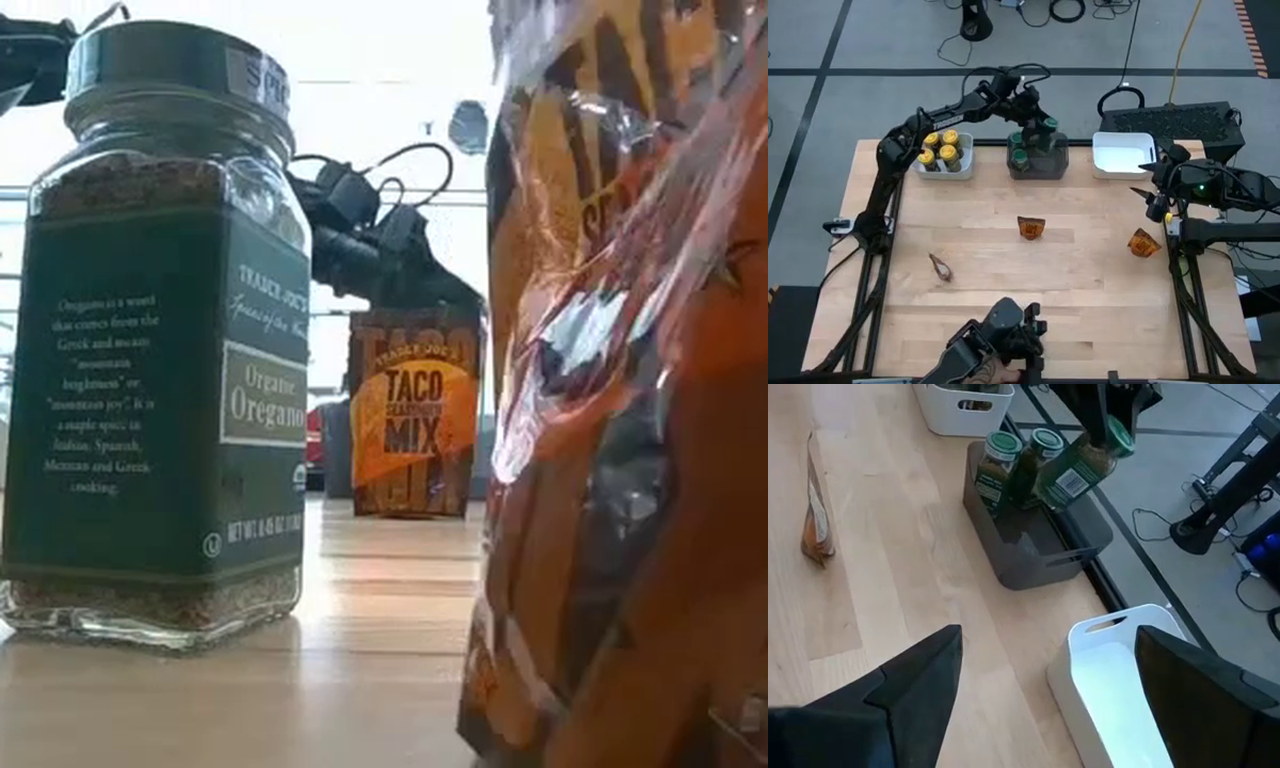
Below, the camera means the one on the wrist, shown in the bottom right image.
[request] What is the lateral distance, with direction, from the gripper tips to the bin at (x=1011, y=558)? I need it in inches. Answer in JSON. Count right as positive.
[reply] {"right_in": -0.6}
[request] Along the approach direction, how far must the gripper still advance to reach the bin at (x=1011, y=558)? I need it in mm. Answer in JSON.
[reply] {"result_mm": 286}
